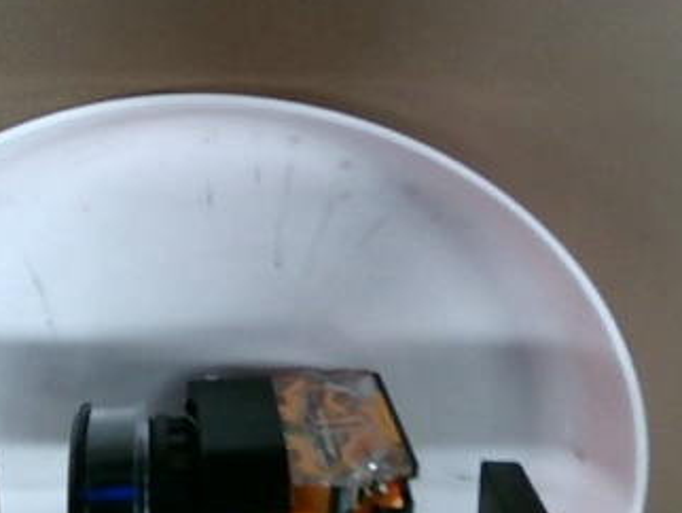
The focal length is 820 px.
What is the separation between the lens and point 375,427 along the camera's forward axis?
0.568 ft

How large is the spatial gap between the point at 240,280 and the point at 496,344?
5.7cm

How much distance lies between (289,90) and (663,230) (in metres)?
0.09

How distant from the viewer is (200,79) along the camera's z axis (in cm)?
16.1

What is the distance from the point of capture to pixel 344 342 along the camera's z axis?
18.4cm

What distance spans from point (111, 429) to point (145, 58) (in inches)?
2.89

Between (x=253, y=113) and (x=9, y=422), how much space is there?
9.7cm

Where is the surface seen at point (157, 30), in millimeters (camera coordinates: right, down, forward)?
(-36, -44, 156)

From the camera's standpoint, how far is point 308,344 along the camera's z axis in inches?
7.23

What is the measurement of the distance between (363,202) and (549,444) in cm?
7.3

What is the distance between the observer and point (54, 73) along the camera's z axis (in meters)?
0.16

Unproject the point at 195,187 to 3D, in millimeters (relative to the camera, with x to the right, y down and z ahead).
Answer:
(-30, -14, 165)

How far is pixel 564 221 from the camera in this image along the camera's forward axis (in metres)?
0.18

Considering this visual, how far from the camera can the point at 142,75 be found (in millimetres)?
160

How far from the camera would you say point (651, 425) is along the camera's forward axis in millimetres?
202

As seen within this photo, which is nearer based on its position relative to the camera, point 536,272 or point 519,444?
point 536,272

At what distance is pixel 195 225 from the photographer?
0.17m

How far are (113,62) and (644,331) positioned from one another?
131 millimetres

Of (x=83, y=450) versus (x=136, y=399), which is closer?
(x=83, y=450)

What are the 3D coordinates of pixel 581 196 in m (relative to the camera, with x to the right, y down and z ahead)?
(0.051, -0.013, 0.176)

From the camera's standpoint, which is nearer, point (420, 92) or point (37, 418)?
point (420, 92)
